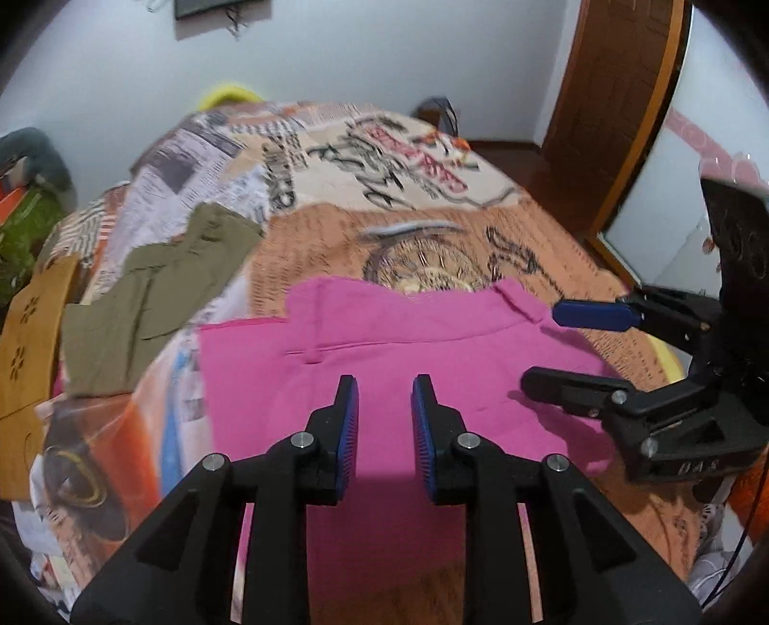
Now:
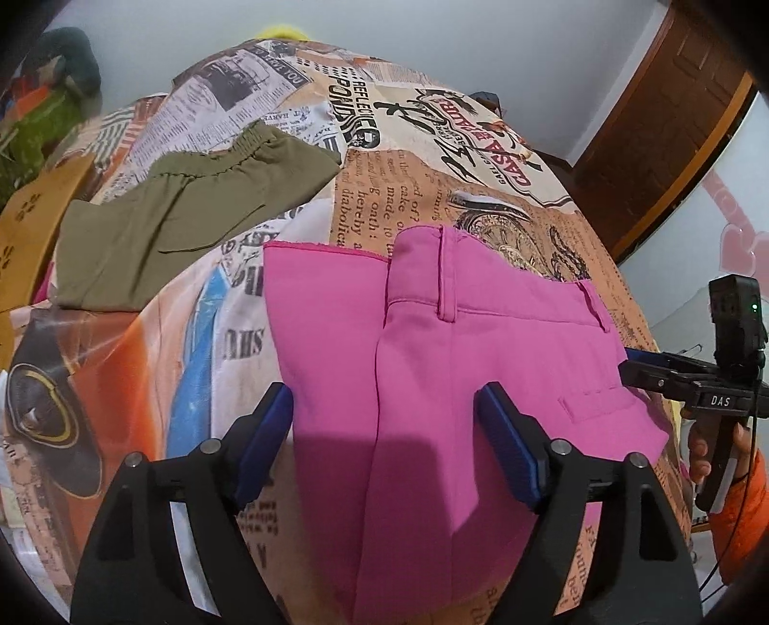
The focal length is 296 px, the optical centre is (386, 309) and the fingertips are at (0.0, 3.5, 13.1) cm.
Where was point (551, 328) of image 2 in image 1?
[442, 347]
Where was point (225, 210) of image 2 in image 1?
[185, 293]
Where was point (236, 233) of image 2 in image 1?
[195, 314]
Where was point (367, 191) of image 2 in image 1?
[277, 259]
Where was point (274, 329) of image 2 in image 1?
[209, 395]
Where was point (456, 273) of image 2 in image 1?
[319, 320]
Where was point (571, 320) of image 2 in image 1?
[475, 332]
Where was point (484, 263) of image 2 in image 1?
[355, 302]
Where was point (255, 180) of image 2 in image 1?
[205, 260]
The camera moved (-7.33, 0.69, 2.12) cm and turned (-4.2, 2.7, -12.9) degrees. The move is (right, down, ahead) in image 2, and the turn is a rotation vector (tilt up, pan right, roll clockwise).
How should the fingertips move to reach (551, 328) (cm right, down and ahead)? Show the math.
Match in image 1: (442, 347)
Lens distortion: too large to triangulate
Depth ≈ 15.9 cm
Right of the camera ≈ 10.0 cm
Down from the camera ≈ 1.1 cm
From the fingertips = (right, down, depth) − fingertips = (10.0, 1.1, 15.9) − (0.0, 3.5, 13.1) = (10.0, -2.4, 2.8) cm
Between the fingers? no
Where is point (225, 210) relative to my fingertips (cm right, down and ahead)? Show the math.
Match in image 1: (185, 293)
Lens distortion: too large to triangulate
Depth ≈ 25.0 cm
Right of the camera ≈ -15.9 cm
Down from the camera ≈ -9.9 cm
From the fingertips = (right, down, depth) − fingertips = (-15.9, -9.9, 25.0) − (0.0, 3.5, 13.1) = (-15.9, -13.4, 11.9) cm
Between the fingers? no
